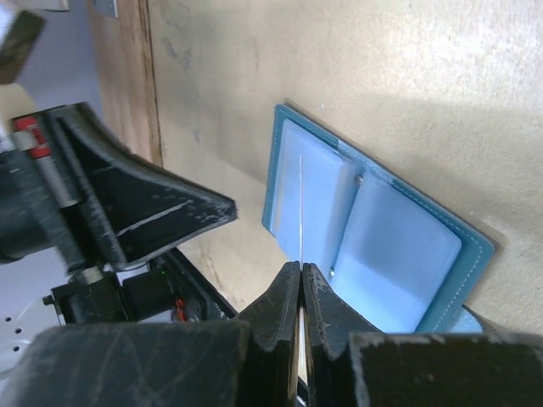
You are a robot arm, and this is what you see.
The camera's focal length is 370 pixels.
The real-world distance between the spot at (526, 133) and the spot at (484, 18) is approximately 1.8 inches.
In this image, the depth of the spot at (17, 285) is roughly 28.4 inches.
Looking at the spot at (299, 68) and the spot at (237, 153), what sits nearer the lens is the spot at (299, 68).
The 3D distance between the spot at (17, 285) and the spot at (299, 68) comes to 28.8 inches.
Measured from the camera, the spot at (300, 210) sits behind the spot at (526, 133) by 4.6 inches.
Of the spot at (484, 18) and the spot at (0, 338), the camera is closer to the spot at (484, 18).
